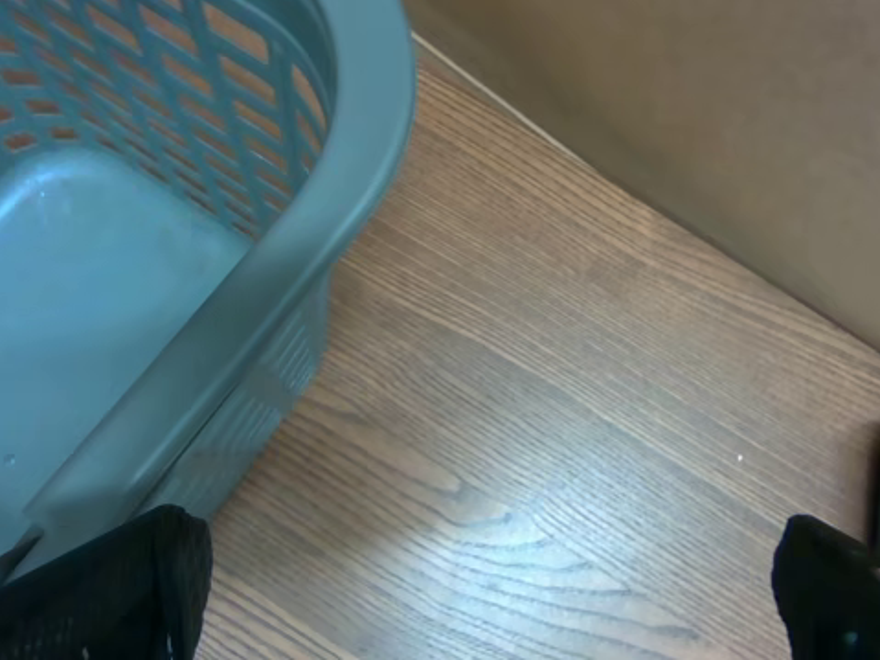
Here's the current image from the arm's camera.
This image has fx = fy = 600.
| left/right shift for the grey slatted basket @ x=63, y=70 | 22 cm left |
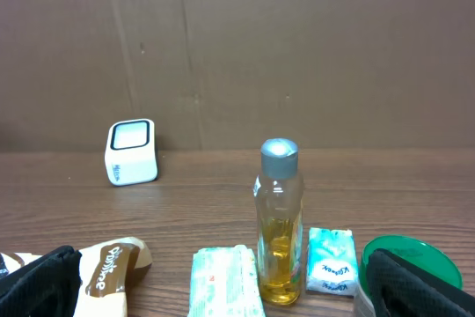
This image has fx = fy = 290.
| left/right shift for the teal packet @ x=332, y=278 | 10 cm right |
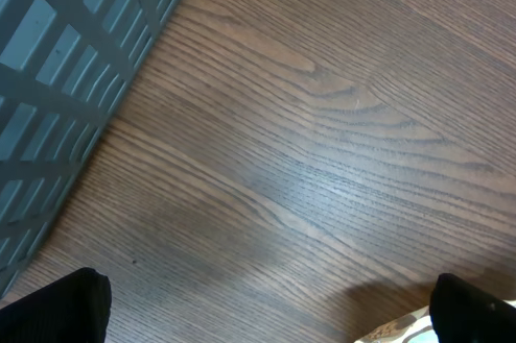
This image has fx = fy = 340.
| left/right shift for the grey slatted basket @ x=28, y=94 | 10 cm left |
